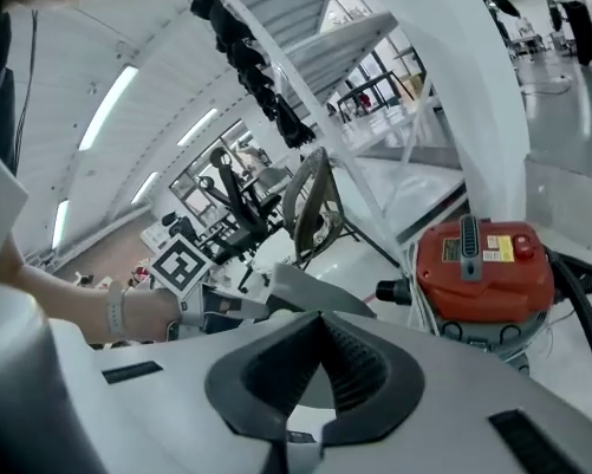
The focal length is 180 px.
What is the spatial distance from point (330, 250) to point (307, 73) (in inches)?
42.91

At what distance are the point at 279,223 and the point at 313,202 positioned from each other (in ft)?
4.943

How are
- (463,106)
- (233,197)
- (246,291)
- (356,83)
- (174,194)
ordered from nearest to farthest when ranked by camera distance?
(463,106) < (233,197) < (246,291) < (356,83) < (174,194)

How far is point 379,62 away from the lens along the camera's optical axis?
8.744 feet

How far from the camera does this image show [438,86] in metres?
0.369

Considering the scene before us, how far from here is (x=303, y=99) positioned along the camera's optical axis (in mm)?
479

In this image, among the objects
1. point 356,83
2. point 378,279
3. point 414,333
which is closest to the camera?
point 414,333

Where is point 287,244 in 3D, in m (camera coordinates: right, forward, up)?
(-0.039, 0.831, -0.033)

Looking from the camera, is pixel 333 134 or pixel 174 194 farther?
pixel 174 194

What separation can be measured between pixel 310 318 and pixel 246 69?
1.154 m

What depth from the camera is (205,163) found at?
4.039m

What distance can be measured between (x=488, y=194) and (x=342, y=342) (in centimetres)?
84.4

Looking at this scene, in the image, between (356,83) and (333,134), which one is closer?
(333,134)

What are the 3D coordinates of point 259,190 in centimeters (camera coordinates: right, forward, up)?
(-45.6, 215.7, 55.7)

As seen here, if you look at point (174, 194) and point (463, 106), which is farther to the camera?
point (174, 194)

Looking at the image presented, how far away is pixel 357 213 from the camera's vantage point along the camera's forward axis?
1063mm

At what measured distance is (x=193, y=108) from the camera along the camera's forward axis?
2.775 metres

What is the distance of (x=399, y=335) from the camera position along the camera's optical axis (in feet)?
0.231

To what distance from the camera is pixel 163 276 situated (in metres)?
0.203

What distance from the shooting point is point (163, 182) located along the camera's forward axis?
4.129 metres

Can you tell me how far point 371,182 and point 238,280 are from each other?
1.529 metres

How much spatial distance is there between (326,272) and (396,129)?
34.59 inches

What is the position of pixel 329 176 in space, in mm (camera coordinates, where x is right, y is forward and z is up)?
(122, 647, 230)
